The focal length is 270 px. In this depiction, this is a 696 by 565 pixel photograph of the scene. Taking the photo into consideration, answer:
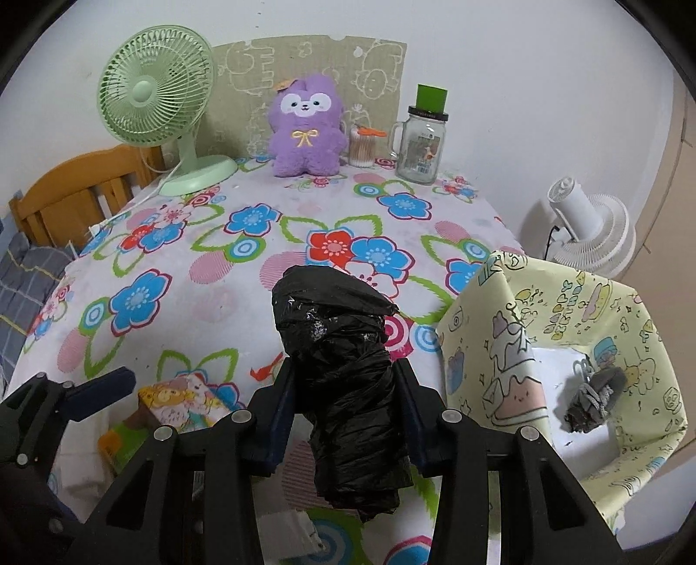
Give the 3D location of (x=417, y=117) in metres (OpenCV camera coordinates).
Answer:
(0.122, -0.307, 0.370)

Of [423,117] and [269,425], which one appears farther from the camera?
[423,117]

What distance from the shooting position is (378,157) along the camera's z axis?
53.1 cm

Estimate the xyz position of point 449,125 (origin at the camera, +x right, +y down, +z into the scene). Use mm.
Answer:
(234, -391, 481)

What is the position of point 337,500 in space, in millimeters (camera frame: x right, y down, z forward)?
(-3, 76, 80)

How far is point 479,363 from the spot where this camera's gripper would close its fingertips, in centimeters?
7.2

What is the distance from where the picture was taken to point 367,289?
11.9cm

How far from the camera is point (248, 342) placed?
0.678ft

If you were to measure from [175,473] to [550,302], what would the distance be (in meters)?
0.228

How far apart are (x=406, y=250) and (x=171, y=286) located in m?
0.265

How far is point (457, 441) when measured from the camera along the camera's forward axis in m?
0.063

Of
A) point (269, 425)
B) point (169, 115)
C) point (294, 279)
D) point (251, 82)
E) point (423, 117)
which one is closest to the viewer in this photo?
point (269, 425)

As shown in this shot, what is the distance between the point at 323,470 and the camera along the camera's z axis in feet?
0.277

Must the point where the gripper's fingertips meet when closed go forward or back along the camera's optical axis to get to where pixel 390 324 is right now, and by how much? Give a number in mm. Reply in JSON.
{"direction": "forward", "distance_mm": 98}

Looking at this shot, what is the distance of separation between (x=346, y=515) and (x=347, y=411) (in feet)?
0.310

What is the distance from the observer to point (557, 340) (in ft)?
0.603

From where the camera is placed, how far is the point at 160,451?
54mm

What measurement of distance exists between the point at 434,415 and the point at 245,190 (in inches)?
16.93

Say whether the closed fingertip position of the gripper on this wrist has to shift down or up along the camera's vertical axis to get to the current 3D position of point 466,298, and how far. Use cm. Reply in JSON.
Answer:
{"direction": "up", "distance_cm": 3.6}

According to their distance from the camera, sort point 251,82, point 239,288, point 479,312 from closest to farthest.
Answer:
point 479,312 < point 239,288 < point 251,82

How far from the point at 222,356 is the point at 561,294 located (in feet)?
0.869

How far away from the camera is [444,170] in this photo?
530mm

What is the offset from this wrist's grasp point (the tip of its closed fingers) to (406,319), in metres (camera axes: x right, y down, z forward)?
(0.052, -0.018, 0.103)

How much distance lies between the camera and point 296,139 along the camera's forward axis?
0.394 m

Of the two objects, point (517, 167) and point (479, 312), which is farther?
point (517, 167)

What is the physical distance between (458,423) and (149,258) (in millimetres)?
360
